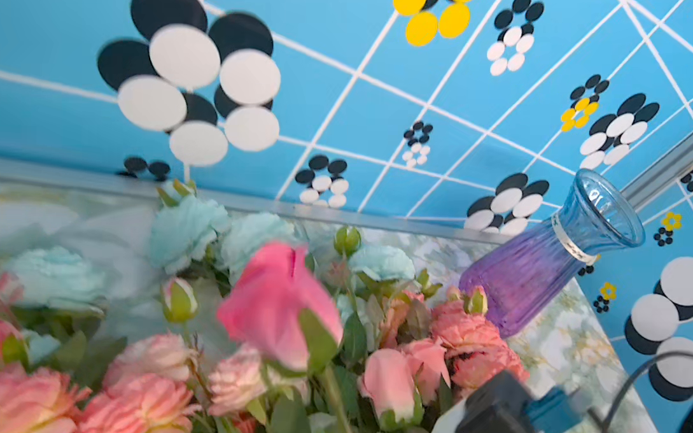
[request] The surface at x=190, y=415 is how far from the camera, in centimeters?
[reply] 30cm
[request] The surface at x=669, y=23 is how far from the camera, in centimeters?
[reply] 50cm
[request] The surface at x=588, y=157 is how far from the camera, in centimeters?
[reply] 66cm
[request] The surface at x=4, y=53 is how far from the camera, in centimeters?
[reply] 38cm
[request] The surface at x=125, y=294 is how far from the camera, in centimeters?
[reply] 39cm
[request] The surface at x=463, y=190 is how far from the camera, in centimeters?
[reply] 66cm
